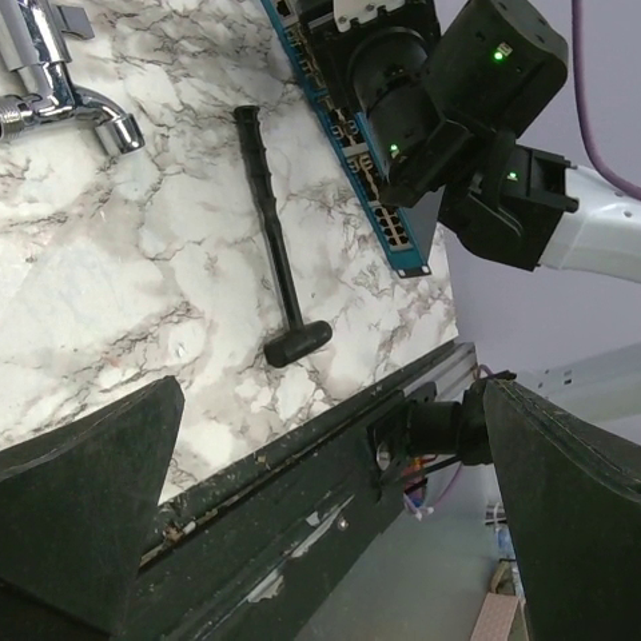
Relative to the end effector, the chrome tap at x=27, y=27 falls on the left.
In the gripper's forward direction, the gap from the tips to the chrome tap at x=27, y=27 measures 7 inches.
